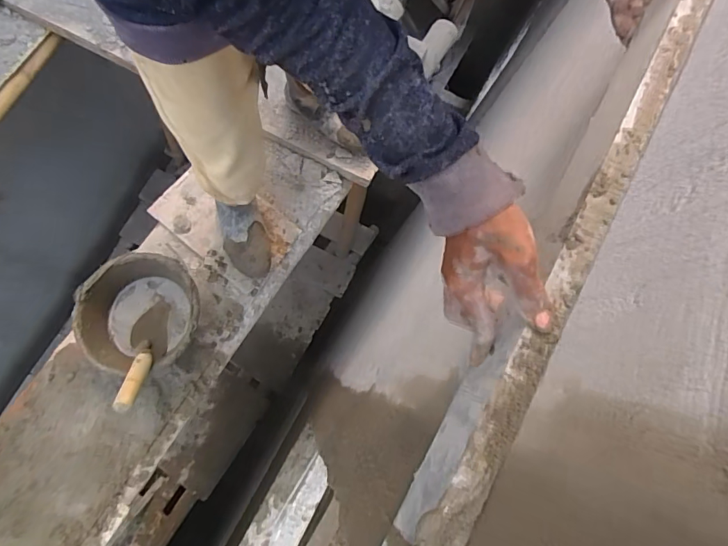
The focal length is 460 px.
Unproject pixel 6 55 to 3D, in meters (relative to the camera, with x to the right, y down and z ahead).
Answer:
(-0.935, -0.568, 1.080)

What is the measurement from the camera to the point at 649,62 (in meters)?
0.42

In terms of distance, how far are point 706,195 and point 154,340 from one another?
3.009 ft

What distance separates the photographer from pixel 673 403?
0.24 meters

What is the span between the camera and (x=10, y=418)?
91.9 centimetres

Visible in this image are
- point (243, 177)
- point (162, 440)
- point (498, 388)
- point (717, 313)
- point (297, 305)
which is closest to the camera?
point (717, 313)

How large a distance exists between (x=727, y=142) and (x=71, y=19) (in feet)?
4.58

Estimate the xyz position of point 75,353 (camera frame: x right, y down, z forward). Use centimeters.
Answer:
(-64.4, 17.9, 98.7)

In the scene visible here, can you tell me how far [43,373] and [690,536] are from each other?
1.13 metres

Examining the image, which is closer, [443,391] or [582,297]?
[582,297]

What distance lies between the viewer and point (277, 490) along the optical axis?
192.3 cm

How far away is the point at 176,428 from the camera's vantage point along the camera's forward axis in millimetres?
1005

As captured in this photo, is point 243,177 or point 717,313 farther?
point 243,177

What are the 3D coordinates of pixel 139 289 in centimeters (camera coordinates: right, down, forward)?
(-49.4, 3.6, 97.4)

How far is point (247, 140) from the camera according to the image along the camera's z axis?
2.035 feet

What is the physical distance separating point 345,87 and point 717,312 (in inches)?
9.90

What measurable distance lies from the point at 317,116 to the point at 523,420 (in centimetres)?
87.9

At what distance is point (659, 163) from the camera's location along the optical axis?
367mm

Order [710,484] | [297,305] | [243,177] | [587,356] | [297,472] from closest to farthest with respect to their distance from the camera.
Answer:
[710,484]
[587,356]
[243,177]
[297,472]
[297,305]

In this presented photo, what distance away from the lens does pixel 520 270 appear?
34.4cm

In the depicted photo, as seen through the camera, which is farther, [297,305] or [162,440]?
[297,305]

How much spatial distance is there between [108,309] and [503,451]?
2.829 ft

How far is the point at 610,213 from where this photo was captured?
15.29 inches
